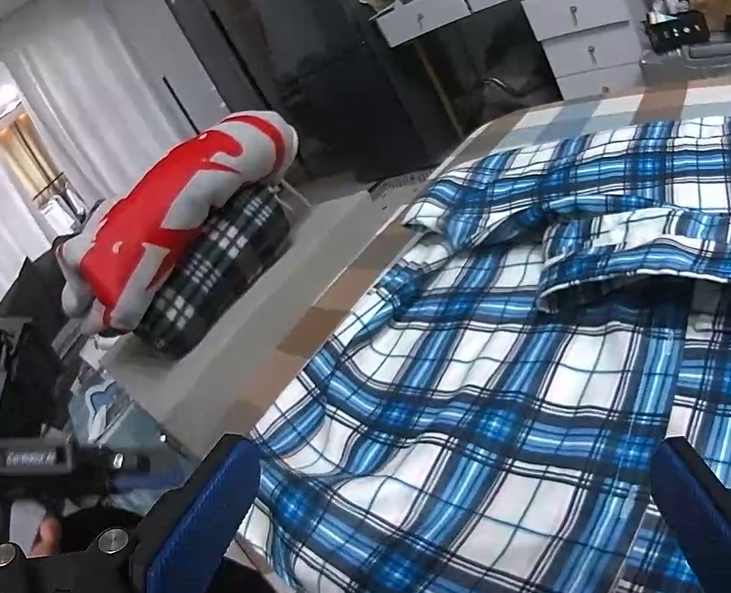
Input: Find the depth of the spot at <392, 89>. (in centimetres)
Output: 172.4 cm
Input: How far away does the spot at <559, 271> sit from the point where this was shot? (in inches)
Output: 10.6 in
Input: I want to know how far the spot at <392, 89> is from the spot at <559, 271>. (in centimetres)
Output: 166.3 cm
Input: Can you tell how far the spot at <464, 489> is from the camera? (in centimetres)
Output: 21.7 cm
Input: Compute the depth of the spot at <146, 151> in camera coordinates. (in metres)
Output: 2.708 m
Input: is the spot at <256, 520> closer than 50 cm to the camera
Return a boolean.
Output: true
